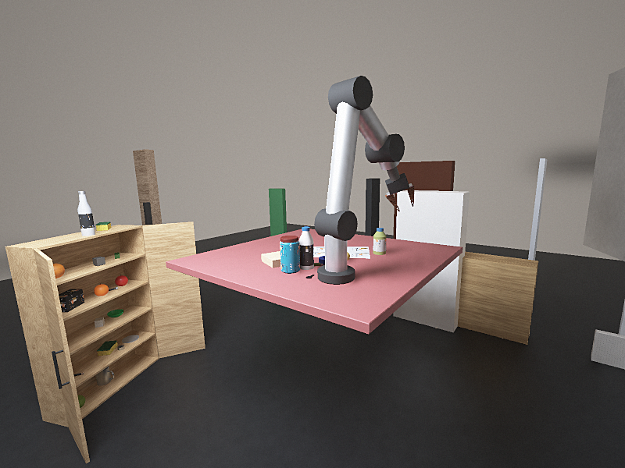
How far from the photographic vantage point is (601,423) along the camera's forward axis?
59.33 inches

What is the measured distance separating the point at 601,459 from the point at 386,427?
0.88 meters

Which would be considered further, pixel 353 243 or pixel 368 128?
pixel 353 243

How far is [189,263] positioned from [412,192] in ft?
3.25

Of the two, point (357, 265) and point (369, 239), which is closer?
point (357, 265)

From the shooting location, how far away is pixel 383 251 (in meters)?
1.41

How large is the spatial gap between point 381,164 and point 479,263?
4.990 ft

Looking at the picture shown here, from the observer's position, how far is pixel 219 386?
5.978 ft

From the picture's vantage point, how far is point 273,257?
4.235ft

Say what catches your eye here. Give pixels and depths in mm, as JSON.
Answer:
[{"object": "bottle", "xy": [306, 249], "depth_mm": 1202}]

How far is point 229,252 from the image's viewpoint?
151.4cm

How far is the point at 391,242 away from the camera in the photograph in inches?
65.34

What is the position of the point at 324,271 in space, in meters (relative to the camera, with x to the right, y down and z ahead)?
(0.042, 0.130, 1.078)

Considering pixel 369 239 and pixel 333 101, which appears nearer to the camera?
pixel 333 101

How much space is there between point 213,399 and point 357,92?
1.68 metres

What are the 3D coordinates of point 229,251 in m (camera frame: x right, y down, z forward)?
(-0.406, 0.086, 1.530)

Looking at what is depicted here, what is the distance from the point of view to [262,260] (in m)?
1.33

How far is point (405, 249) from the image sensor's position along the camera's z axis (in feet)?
4.94
